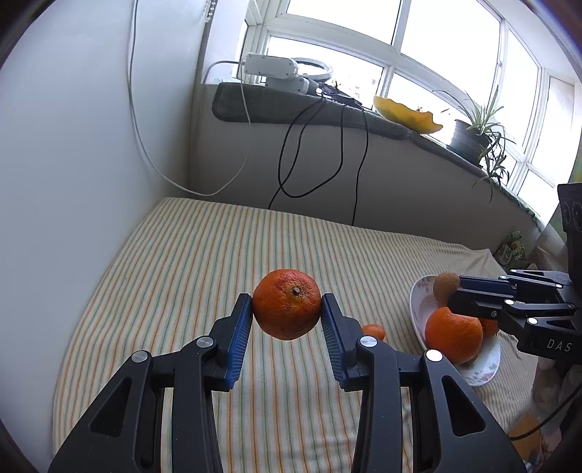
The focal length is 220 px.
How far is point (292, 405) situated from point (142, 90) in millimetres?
378

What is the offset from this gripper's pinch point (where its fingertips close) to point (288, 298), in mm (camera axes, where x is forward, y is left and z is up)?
(-26, -1, 7)

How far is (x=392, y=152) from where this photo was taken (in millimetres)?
432

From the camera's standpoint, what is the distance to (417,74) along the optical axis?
825mm

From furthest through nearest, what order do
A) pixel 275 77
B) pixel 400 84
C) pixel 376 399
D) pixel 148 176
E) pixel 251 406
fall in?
pixel 400 84
pixel 275 77
pixel 148 176
pixel 251 406
pixel 376 399

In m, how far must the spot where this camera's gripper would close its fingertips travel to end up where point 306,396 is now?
0.099

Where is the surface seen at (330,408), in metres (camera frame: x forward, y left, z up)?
(0.148, -0.037, -0.140)

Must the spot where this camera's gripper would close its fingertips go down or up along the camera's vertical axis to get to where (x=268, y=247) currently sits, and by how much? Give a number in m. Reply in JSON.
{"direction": "up", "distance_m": 0.027}

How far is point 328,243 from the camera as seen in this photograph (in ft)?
1.060

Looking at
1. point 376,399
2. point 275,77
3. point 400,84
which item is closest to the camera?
point 376,399

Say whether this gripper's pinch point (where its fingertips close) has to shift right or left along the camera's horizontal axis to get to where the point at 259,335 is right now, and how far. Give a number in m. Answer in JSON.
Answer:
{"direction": "left", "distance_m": 0.025}

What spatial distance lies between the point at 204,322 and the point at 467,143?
761 millimetres

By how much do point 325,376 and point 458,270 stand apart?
14.34 inches

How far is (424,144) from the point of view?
418mm

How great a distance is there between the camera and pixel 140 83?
17.9 cm

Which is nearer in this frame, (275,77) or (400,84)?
(275,77)

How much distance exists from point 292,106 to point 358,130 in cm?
14.2

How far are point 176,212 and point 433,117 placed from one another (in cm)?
55.8

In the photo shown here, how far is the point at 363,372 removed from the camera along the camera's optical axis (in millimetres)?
66

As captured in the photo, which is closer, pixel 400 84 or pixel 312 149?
pixel 312 149

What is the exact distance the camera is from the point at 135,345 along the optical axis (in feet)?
0.494

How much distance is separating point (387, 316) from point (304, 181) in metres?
0.318

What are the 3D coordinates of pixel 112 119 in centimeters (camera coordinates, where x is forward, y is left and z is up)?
(15.8, 18.7, 13.1)

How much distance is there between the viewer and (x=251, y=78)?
15.94 inches

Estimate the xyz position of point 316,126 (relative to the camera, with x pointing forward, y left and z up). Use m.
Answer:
(0.397, -0.058, 0.227)

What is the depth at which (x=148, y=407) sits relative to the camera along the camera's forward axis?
0.151ft

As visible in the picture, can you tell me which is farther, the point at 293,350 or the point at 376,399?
the point at 293,350
